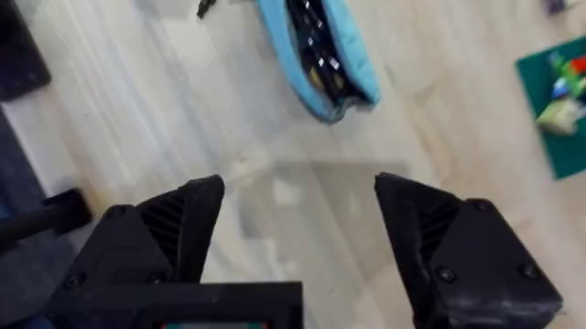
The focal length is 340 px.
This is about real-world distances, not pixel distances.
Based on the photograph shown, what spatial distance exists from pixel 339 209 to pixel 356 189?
33 millimetres

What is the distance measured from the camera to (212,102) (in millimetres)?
410

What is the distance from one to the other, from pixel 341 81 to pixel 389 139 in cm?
9.8

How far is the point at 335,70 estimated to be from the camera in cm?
36.9

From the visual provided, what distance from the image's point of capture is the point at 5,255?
1223 mm

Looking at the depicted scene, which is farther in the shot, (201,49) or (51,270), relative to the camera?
(51,270)

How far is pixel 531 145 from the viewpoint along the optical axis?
1.363 ft

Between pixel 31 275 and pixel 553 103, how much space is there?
1.60 m

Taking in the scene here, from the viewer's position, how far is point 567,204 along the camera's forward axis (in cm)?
41.9

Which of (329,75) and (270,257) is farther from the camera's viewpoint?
(270,257)

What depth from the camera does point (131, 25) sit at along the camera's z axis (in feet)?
1.32

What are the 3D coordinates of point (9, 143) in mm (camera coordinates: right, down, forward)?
(-1031, -57, 1198)

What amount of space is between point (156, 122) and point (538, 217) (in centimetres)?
49.0

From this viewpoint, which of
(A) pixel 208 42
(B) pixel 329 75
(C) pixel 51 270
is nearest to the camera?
(B) pixel 329 75

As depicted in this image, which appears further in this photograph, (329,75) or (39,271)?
(39,271)

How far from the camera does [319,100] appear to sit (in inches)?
13.08

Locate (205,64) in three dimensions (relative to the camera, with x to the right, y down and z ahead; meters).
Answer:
(-0.111, -0.116, 0.407)

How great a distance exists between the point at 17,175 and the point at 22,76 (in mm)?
1076

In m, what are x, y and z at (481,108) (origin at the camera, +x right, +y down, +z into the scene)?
(0.227, -0.064, 0.413)

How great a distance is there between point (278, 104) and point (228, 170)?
0.336 ft

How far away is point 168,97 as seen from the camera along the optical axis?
40.9cm

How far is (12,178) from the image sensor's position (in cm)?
121.0

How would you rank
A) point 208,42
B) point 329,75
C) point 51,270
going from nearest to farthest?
point 329,75 → point 208,42 → point 51,270
